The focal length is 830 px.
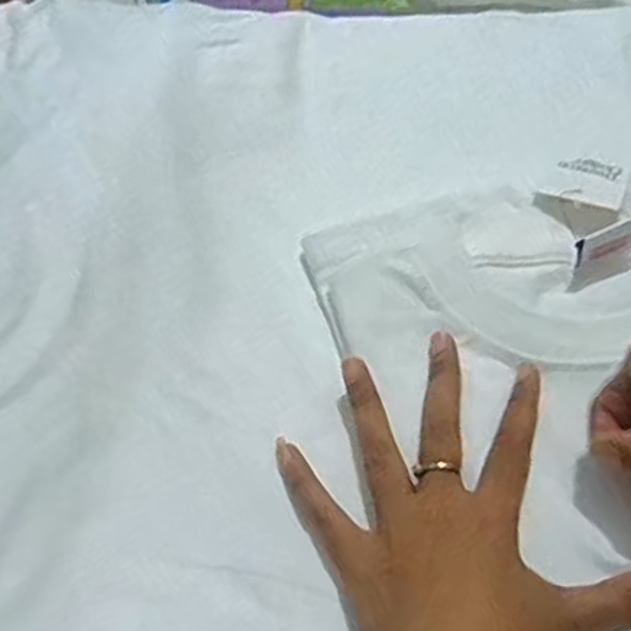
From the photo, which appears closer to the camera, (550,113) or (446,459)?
(446,459)

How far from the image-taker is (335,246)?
42.9 cm

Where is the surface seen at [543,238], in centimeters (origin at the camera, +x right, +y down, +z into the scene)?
(11.6, -3.9, 41.7)

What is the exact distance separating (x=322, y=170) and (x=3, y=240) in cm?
16.1

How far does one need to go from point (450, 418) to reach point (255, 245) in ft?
0.444

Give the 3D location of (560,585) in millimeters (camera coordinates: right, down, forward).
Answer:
(100, 110, 319)

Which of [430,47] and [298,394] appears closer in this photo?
[298,394]

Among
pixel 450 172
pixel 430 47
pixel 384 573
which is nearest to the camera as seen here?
pixel 384 573

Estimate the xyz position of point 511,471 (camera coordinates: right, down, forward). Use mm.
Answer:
(85, 67, 349)

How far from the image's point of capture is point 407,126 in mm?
484

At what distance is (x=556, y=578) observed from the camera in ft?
1.056

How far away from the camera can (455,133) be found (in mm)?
479

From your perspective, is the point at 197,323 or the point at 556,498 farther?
the point at 197,323

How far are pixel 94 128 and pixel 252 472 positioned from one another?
0.193 metres

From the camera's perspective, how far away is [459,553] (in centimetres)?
30.7

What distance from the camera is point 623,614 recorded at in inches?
12.22

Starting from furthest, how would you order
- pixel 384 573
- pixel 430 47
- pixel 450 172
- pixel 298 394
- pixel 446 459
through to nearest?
pixel 430 47 → pixel 450 172 → pixel 298 394 → pixel 446 459 → pixel 384 573

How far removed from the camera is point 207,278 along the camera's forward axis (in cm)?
41.5

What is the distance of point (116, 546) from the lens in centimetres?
34.6

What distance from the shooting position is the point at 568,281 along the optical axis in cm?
40.3

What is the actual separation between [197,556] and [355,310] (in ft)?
0.450

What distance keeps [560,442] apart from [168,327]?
18.9cm

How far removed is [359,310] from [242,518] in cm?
11.5
